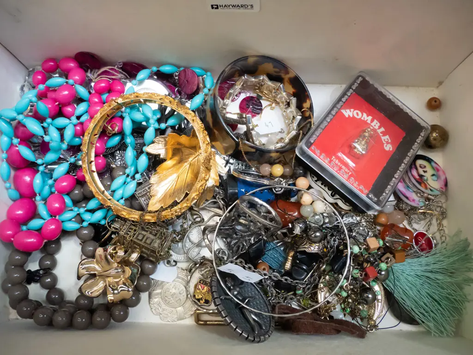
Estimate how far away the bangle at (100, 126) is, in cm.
23.6
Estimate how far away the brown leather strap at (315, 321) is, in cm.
23.7
